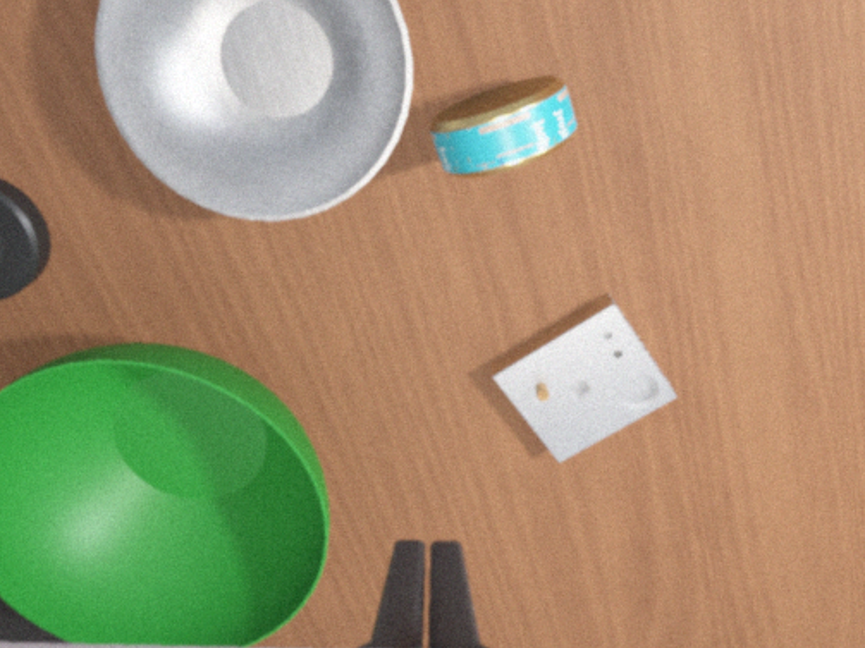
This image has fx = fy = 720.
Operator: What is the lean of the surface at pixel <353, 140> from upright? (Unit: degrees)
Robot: 41 degrees
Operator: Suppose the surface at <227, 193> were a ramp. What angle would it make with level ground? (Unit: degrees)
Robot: 69 degrees
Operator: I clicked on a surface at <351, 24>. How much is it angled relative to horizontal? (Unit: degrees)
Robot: 35 degrees
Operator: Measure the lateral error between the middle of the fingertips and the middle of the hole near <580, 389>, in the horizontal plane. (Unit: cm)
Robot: 21.2 centimetres
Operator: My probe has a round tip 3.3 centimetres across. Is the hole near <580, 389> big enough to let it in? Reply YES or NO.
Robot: NO
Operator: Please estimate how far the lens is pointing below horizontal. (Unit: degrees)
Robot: 64 degrees
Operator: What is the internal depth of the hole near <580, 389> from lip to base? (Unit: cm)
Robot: 0.8 centimetres
